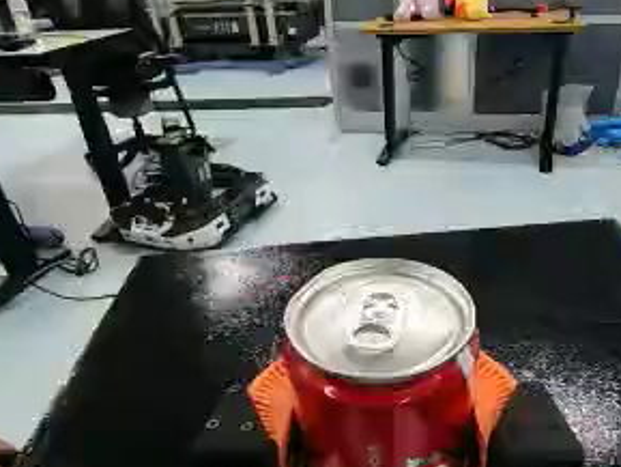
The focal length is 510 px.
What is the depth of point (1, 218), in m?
1.775
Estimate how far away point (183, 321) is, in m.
0.409
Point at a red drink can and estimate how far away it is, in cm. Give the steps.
Pixel: (381, 345)
Endpoints: (299, 416), (471, 427)
Size in the image = sqrt((471 - 299)^2 + (427 - 416)^2) = 172 px
Actual size ≈ 5.0 cm
Depth = focal length * actual size / size in the image = 510 * 5.0 / 172 = 14.8 cm
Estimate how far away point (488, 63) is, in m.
2.971
